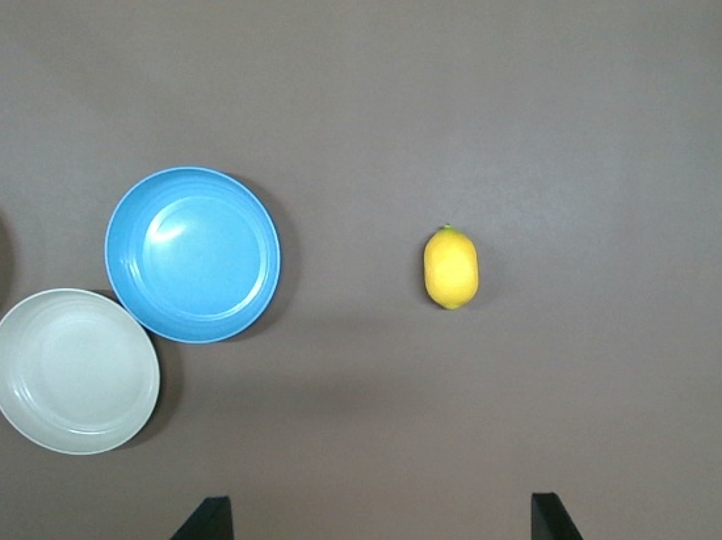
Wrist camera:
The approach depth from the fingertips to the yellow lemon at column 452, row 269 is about 37.7 centimeters.
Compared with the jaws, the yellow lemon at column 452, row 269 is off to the right.
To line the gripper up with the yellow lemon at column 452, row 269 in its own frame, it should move 5.1 centimeters to the right and 6.6 centimeters up.
